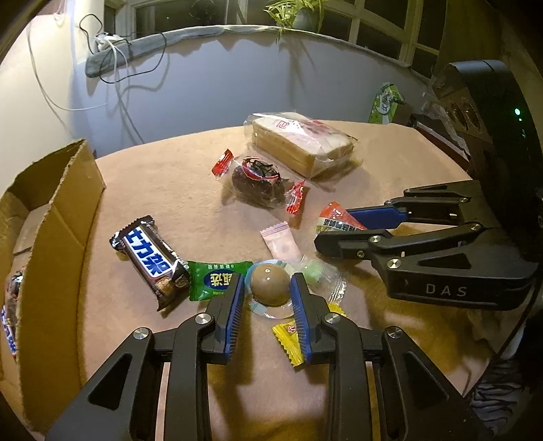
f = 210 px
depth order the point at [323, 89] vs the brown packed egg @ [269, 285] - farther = the point at [323, 89]
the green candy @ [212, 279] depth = 122 mm
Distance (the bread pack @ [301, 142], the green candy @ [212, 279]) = 158 mm
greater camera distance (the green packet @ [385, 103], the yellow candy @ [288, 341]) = the green packet
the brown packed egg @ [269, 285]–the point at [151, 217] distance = 111 mm
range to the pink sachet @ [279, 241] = 156 mm
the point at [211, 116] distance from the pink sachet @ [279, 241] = 617 mm
